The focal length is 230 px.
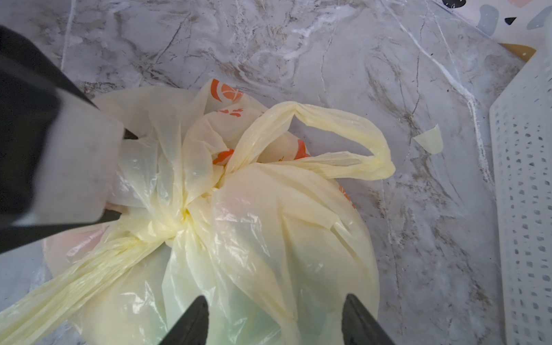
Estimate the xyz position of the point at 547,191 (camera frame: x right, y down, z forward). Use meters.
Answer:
(0.232, 0.015, 0.195)

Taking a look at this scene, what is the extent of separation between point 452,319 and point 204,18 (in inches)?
17.72

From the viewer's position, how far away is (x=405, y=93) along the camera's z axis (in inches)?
12.13

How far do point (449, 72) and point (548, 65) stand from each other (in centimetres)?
11.5

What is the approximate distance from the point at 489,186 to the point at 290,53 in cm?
29.2

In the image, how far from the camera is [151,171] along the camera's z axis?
0.142 meters

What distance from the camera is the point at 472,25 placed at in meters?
0.380

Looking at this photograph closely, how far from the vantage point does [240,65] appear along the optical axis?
30.6 centimetres

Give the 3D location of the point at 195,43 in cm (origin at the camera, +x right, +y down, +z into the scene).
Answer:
(-10.9, -16.3, 31.3)

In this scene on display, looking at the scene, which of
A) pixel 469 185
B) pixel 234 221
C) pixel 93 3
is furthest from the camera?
pixel 93 3

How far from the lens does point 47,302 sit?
137mm

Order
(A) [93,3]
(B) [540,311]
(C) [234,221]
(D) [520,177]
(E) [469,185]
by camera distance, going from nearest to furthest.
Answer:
(C) [234,221]
(B) [540,311]
(D) [520,177]
(E) [469,185]
(A) [93,3]

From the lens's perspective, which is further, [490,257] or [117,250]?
[490,257]

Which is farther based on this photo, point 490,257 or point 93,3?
point 93,3

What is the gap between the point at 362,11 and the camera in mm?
349

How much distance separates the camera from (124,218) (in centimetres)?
15.1

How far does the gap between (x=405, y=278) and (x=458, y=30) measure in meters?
0.356

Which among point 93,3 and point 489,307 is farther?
point 93,3

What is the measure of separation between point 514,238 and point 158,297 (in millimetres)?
324

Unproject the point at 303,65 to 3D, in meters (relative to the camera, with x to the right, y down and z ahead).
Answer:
(0.038, -0.135, 0.312)

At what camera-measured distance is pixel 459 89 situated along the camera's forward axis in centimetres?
31.6

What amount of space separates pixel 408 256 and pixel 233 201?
0.683ft

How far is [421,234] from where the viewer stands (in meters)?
0.252
